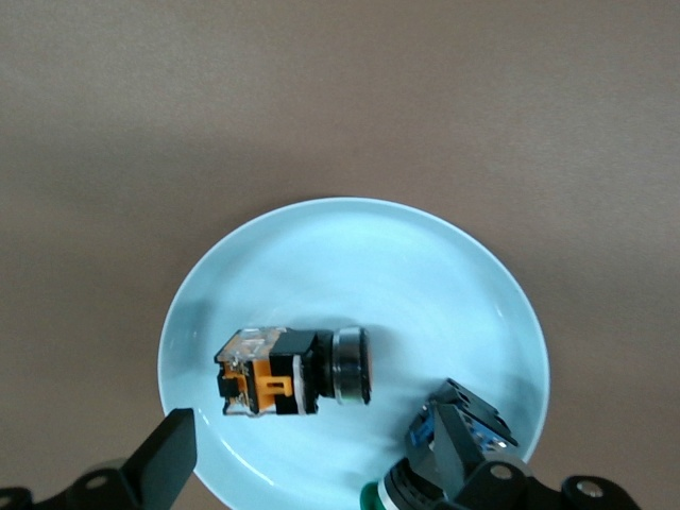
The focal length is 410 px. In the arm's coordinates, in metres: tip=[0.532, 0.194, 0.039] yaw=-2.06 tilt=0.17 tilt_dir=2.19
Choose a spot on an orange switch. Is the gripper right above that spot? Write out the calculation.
Orange switch: at (290, 372)
Spot straight below the gripper: (322, 392)
Error right in the picture ≈ -0.013 m
Error up in the picture ≈ 0.011 m
Picture right, in the arm's axes = (cos(yaw), sin(yaw)) = (cos(-2.06), sin(-2.06)) = (-0.470, -0.883)
Picture up, in the arm's axes = (-sin(yaw), cos(yaw)) = (0.883, -0.470)
Move = error right × picture right + error up × picture up = -0.013 × (-0.470, -0.883) + 0.011 × (0.883, -0.470) = (0.016, 0.006) m
Target = tip + move = (0.532, 0.194) + (0.016, 0.006) = (0.548, 0.200) m
Distance to move = √(0.016² + 0.006²) = 0.017 m
Lined up (within 0.02 m)? 0.017 < 0.02, so yes
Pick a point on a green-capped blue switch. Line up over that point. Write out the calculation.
Green-capped blue switch: at (421, 429)
Spot straight below the gripper: (322, 392)
Error right in the picture ≈ 0.045 m
Error up in the picture ≈ -0.028 m
Picture right, in the arm's axes = (cos(yaw), sin(yaw)) = (cos(-2.06), sin(-2.06)) = (-0.470, -0.883)
Picture up, in the arm's axes = (-sin(yaw), cos(yaw)) = (0.883, -0.470)
Move = error right × picture right + error up × picture up = 0.045 × (-0.470, -0.883) + (-0.028) × (0.883, -0.470) = (-0.046, -0.027) m
Target = tip + move = (0.532, 0.194) + (-0.046, -0.027) = (0.486, 0.167) m
Distance to move = √((-0.046)² + (-0.027)²) = 0.053 m
Lined up before moving (within 0.02 m)? 0.053 ≥ 0.02, so no
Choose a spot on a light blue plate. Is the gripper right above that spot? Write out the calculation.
Light blue plate: at (351, 238)
Spot straight below the gripper: (322, 392)
Error right in the picture ≈ 0.011 m
Error up in the picture ≈ 0.062 m
Picture right, in the arm's axes = (cos(yaw), sin(yaw)) = (cos(-2.06), sin(-2.06)) = (-0.470, -0.883)
Picture up, in the arm's axes = (-sin(yaw), cos(yaw)) = (0.883, -0.470)
Move = error right × picture right + error up × picture up = 0.011 × (-0.470, -0.883) + 0.062 × (0.883, -0.470) = (0.050, -0.039) m
Target = tip + move = (0.532, 0.194) + (0.050, -0.039) = (0.582, 0.155) m
Distance to move = √(0.050² + (-0.039)²) = 0.063 m
Lined up (within 0.02 m)? 0.063 ≥ 0.02, so no
